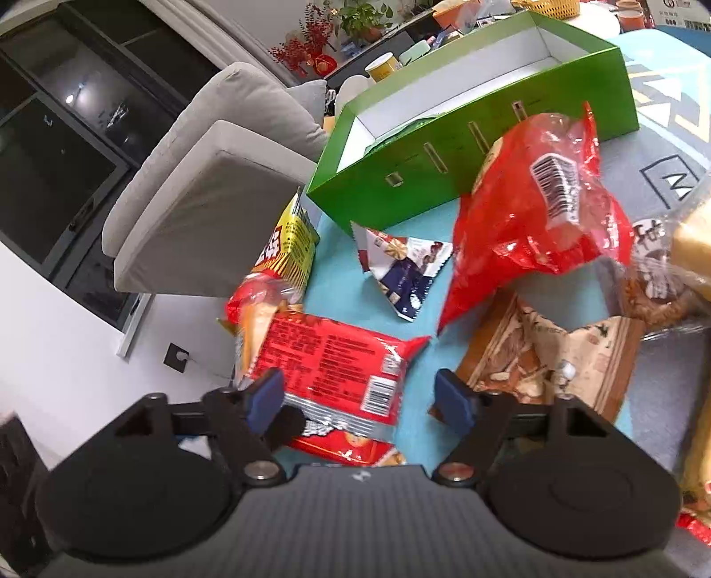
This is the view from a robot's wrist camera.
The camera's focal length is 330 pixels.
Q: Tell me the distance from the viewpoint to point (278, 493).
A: 49 mm
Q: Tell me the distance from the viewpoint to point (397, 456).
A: 159 mm
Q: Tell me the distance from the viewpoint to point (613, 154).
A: 165 mm
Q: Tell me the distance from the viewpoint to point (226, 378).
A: 1191 mm
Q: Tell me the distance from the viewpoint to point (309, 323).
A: 190 mm
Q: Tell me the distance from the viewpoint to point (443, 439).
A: 157 mm
